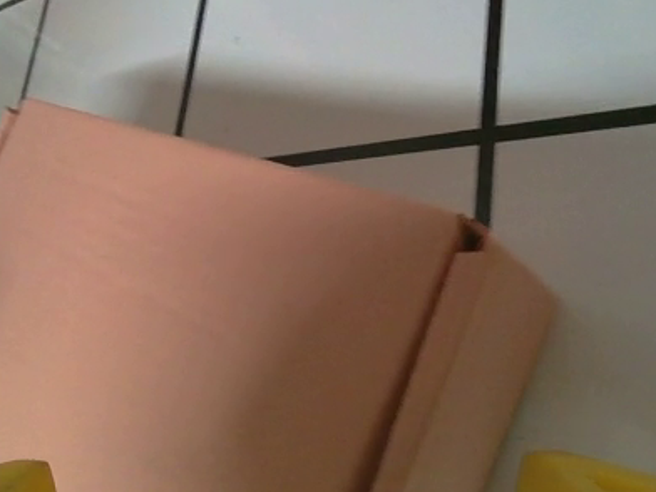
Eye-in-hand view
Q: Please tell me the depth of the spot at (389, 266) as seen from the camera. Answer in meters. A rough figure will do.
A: 0.10 meters
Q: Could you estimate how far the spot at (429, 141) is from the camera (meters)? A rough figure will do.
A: 0.16 meters
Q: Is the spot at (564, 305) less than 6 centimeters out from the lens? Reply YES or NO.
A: NO
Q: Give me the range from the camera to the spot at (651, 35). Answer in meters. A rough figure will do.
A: 0.14 meters
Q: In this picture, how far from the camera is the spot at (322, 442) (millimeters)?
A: 102 millimeters
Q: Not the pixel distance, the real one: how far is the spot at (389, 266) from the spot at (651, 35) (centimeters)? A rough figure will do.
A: 8 centimeters
